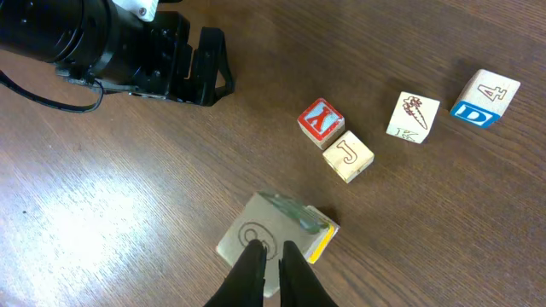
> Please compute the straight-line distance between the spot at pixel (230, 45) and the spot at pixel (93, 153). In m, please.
Somewhere around 0.216 m.
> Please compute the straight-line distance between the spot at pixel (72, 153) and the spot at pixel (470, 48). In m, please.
Somewhere around 0.459 m.
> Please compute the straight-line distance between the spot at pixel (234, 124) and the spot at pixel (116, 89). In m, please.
Somewhere around 0.116 m.
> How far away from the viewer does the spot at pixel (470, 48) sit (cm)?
The depth is 25.3 cm.
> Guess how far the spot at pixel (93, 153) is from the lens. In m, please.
Somewhere near 0.342 m.
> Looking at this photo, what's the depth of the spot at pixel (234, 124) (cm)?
29.9 cm.
